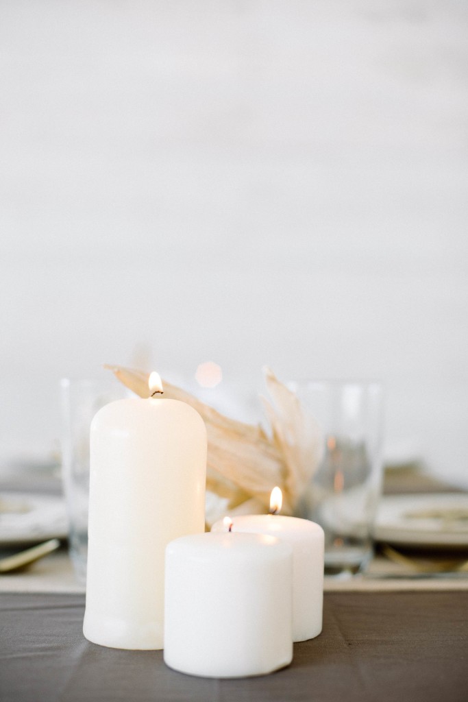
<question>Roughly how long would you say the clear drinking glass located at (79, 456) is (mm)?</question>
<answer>Approximately 138 millimetres</answer>
